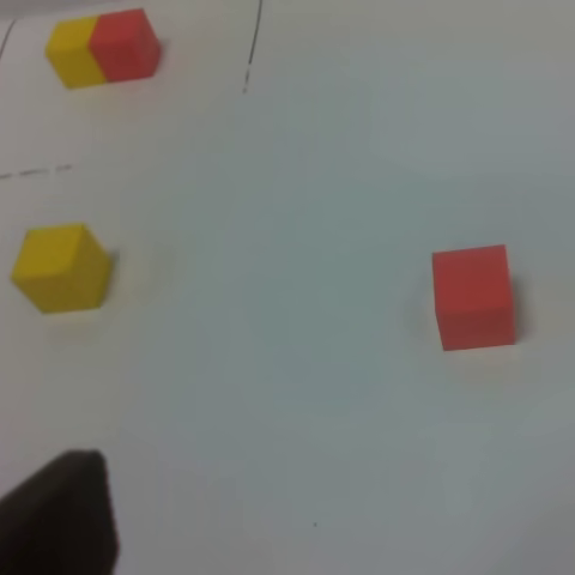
I'm about to grab the red cube at (472, 296). How wide is it, in millimeters? Format: JSON
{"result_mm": 36}
Can I get the width of the yellow cube at (64, 270), in millimeters? Format: JSON
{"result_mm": 57}
camera to the red cube at (472, 296) distance pls
Use millimeters. Format: JSON
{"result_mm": 339}
Of the yellow cube at (64, 270) and the template, which sits deeper in the scene? Format: JSON
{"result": "template"}
